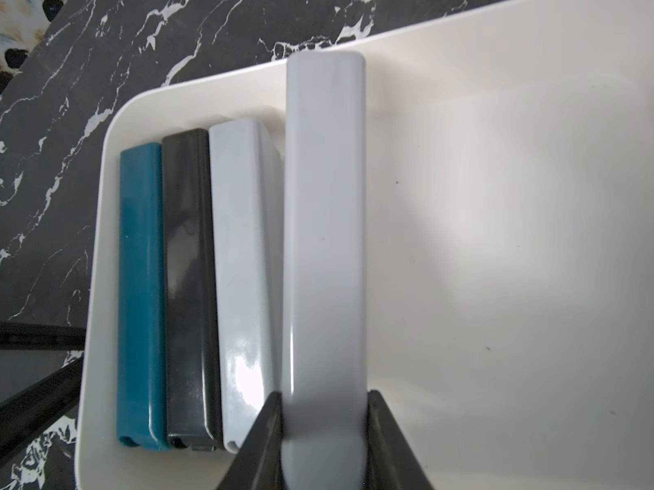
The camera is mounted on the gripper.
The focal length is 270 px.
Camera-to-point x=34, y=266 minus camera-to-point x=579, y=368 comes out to 85 millimeters.
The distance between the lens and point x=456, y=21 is 108 millimeters.
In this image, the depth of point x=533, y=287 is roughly 124 millimeters.
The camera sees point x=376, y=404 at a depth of 80 millimeters.
